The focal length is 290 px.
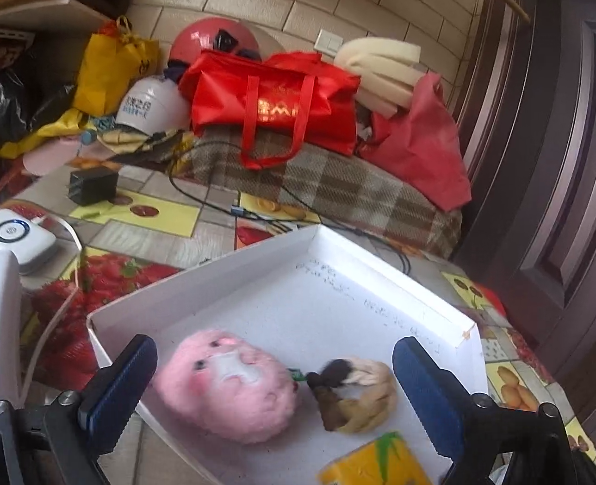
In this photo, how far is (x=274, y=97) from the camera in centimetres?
55.2

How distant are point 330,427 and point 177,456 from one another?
0.298 ft

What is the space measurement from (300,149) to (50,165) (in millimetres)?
621

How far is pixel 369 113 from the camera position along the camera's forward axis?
0.764m

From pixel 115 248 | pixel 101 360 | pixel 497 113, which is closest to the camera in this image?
pixel 101 360

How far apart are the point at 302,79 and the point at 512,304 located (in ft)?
2.799

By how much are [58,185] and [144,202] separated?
0.144 metres

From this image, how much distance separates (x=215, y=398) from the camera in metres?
0.113

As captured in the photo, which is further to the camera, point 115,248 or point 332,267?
point 332,267

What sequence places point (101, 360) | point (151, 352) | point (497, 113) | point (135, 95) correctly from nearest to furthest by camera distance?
point (151, 352)
point (101, 360)
point (135, 95)
point (497, 113)

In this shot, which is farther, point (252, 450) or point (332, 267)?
point (332, 267)

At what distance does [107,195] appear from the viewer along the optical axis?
319 millimetres

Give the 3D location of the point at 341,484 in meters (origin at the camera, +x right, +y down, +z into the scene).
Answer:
(0.025, 0.118, 0.102)

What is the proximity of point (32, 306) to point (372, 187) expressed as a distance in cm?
67.4

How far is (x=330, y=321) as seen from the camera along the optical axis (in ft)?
0.882

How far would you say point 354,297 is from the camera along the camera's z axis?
1.057 ft

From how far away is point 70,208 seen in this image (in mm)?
267

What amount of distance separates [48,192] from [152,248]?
197 mm

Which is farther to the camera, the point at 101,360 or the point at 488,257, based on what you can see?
the point at 488,257

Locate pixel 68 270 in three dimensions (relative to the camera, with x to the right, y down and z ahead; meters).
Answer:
(-0.198, 0.021, 0.188)

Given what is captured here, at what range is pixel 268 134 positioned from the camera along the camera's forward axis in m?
0.575

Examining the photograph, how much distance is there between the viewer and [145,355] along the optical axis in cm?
9.0

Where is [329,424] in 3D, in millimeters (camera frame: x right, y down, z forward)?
(21, 108, 145)
